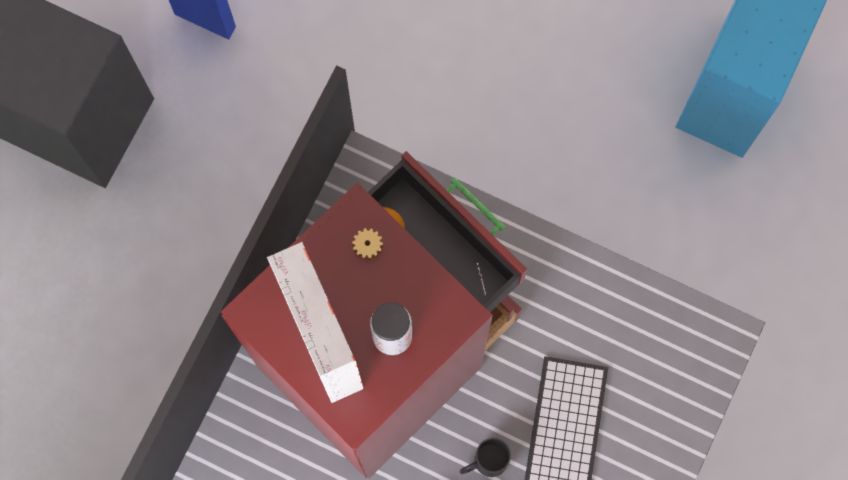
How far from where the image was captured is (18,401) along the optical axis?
4.015 metres

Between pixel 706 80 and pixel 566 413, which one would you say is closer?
pixel 566 413

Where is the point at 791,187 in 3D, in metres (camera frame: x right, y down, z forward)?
(0.927, -0.132, 4.131)

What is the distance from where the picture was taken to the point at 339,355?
2.390 meters

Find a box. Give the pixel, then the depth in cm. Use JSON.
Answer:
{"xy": [316, 322], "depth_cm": 240.1}

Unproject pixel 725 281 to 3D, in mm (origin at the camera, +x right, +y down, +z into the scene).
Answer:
(751, 103, 4078)

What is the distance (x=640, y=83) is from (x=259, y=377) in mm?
1434

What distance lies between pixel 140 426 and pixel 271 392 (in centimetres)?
82.8

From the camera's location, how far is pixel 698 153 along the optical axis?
13.621ft

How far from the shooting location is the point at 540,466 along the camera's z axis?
323.7cm

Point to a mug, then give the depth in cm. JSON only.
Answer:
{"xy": [490, 458], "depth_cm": 325.0}

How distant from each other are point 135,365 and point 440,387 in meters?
1.308

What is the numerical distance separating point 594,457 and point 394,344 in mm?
802

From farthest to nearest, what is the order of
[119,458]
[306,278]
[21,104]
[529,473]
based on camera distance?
[119,458], [21,104], [529,473], [306,278]

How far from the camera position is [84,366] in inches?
158.81

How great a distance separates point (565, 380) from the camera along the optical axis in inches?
128.81

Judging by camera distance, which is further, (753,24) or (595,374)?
(753,24)

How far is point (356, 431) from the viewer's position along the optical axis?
2.668 meters

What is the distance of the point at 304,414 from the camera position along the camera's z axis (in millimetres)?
3216
